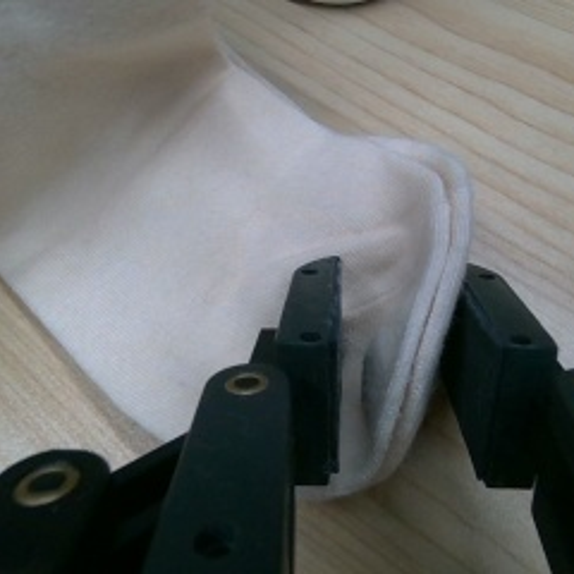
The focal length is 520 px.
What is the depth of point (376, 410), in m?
0.088
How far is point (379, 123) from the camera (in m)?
0.142
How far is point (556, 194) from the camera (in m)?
0.129
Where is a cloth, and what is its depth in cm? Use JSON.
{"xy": [70, 142], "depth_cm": 10.4}
